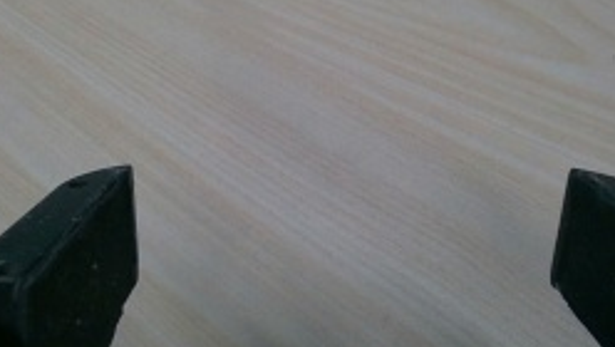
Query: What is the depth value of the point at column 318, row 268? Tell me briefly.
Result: It's about 13.5 cm away.
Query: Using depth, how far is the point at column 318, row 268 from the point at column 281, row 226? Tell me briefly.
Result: About 1.5 cm, straight-line.
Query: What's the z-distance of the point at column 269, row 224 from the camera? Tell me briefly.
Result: It's 14.2 cm away.
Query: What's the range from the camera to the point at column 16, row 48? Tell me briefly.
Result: About 18.1 cm from the camera.
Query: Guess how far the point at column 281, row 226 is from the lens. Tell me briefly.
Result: 14.1 cm or so.
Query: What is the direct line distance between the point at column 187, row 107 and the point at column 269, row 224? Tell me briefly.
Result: About 4.8 cm, straight-line.
